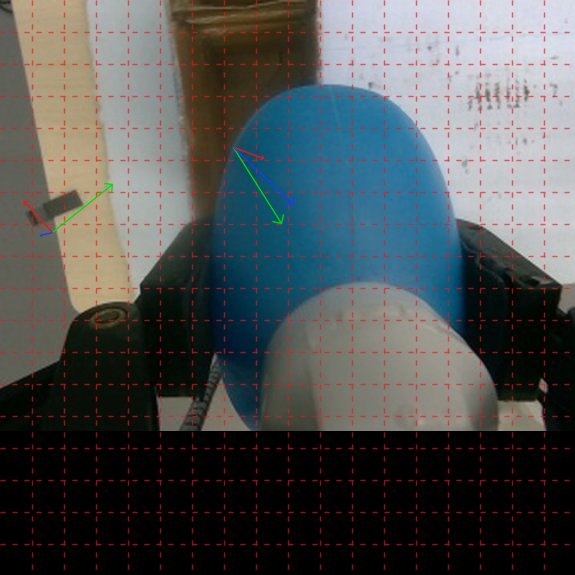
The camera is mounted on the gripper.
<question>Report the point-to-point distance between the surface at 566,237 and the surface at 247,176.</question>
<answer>21.0 inches</answer>
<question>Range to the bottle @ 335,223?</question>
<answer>Maybe 3.0 inches.</answer>
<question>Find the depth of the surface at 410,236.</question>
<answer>It's 3.1 inches away.</answer>
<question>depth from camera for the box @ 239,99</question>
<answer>About 17.2 inches.</answer>
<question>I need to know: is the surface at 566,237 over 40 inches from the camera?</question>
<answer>no</answer>
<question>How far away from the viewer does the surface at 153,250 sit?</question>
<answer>It's about 18.8 inches away.</answer>
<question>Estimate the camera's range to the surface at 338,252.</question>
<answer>Close to 2.9 inches.</answer>
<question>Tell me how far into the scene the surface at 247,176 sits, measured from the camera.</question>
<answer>Depth: 3.3 inches.</answer>
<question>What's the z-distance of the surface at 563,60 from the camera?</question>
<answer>Its depth is about 17.2 inches.</answer>
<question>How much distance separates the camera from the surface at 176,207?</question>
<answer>18.4 inches or so.</answer>
